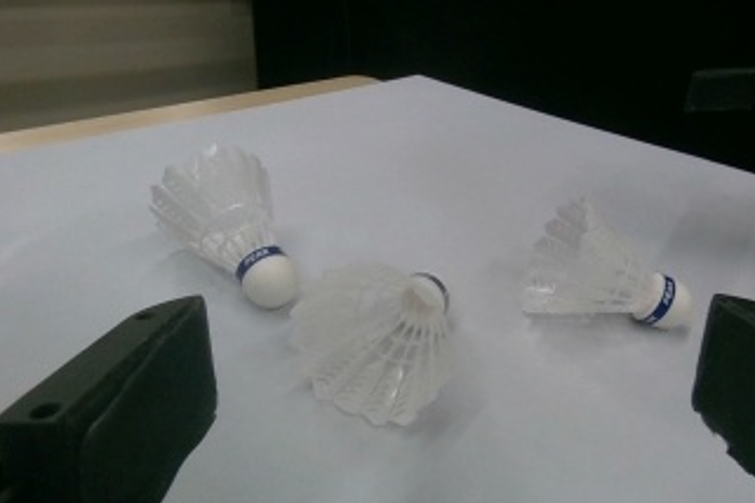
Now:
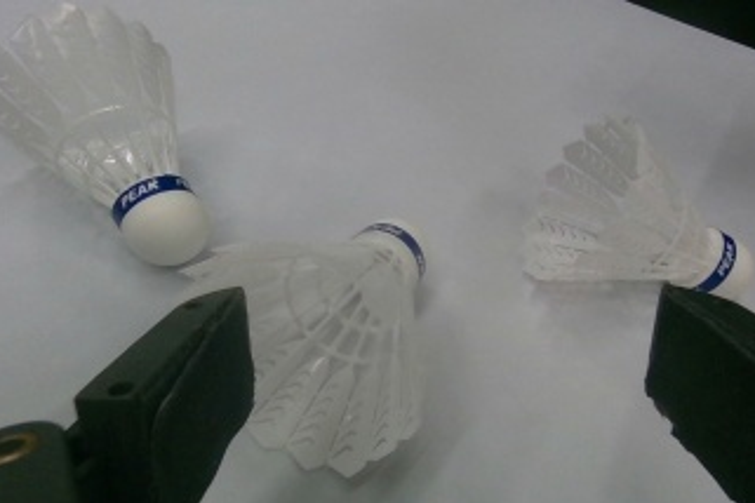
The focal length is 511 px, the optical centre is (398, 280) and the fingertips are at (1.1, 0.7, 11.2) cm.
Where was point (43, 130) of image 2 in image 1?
[197, 220]
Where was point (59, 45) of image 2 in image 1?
[212, 169]
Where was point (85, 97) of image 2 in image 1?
[225, 198]
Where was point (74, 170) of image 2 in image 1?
[213, 245]
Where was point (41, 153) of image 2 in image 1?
[191, 236]
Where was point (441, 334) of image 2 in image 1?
[464, 351]
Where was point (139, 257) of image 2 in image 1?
[252, 302]
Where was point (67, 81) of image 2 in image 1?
[215, 189]
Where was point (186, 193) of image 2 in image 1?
[285, 258]
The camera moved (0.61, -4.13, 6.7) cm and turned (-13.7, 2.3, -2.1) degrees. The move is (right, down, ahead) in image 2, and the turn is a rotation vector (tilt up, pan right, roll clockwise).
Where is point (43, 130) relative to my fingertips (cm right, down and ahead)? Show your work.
Same point in image 1: (197, 220)
Lens distortion: small
Corrected for the turn = (197, 220) rotated by (13.7, -2.3, 2.1) degrees = (164, 79)
Parallax in x = 164 - 43 = 121 px
Pixels from centre = 164 - 398 = -234 px
Depth = (focal length * move right - pixels from centre * move ahead) / parallax = (511 * 0.61 - (-234) * 6.7) / 121 = (311.71 - (-1567.8)) / 121 = 1879.51 / 121 = 15.5 cm
Right of the camera = (x - centre x) * depth / focal length = (43 - 398) * 15.5 / 511 = -10.8 cm
Down from the camera = (y - centre y) * depth / focal length = (130 - 280) * 15.5 / 511 = -4.5 cm
From the fingertips = (right, down, depth) - fingertips = (-10.8, -4.5, 15.5) - (1.1, 0.7, 11.2) = (-11.9, -5.2, 4.3) cm
Is that point where the fingertips would close? no
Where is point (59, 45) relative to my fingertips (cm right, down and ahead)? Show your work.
Same point in image 1: (212, 169)
Lens distortion: small
Corrected for the turn = (212, 169) rotated by (13.7, -2.3, 2.1) degrees = (177, 20)
Parallax in x = 177 - 59 = 118 px
Pixels from centre = 177 - 398 = -221 px
Depth = (focal length * move right - pixels from centre * move ahead) / parallax = (511 * 0.61 - (-221) * 6.7) / 118 = (311.71 - (-1480.7)) / 118 = 1792.41 / 118 = 15.2 cm
Right of the camera: about -10.2 cm
Down from the camera: about -7.1 cm
From the fingertips = (right, down, depth) - fingertips = (-10.2, -7.1, 15.2) - (1.1, 0.7, 11.2) = (-11.3, -7.8, 4.0) cm
Is that point where the fingertips would close? no
